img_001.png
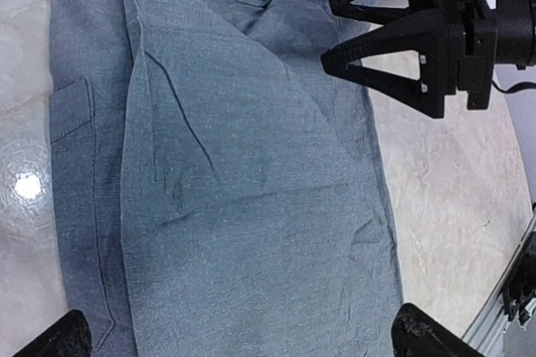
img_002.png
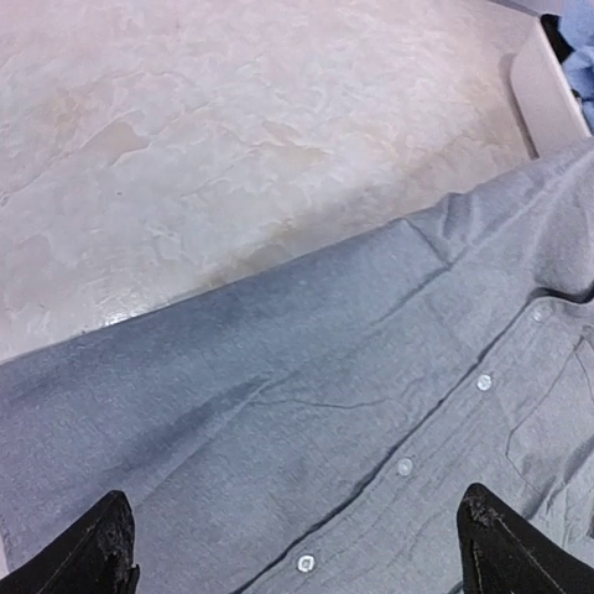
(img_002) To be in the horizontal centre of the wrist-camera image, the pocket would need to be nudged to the left.
